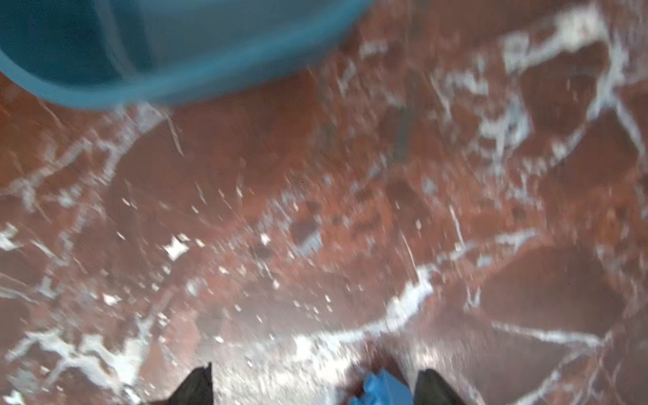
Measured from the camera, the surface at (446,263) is 18.0 cm away.
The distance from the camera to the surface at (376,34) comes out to 17.0 cm.
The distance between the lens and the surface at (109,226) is 18.2 cm.
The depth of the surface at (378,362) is 18.6 cm.
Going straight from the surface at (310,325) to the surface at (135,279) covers 10.5 cm.
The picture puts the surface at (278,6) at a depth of 16.7 cm.
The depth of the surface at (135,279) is 18.5 cm.
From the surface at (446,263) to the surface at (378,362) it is 6.5 cm.
